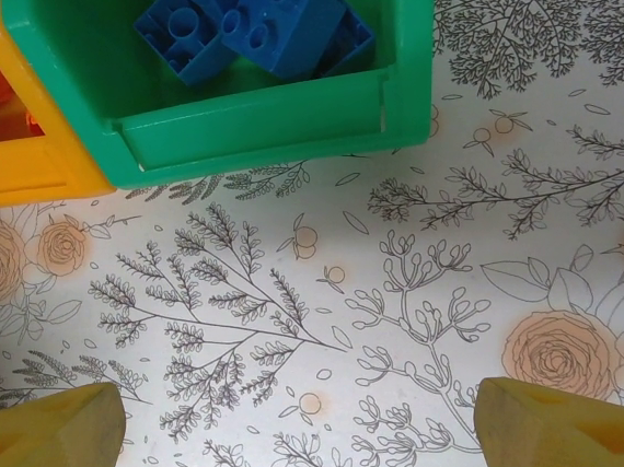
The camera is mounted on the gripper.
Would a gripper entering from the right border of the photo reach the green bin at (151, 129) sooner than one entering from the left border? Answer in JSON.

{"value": "no"}

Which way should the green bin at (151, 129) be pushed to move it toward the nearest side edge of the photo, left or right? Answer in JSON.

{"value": "left"}

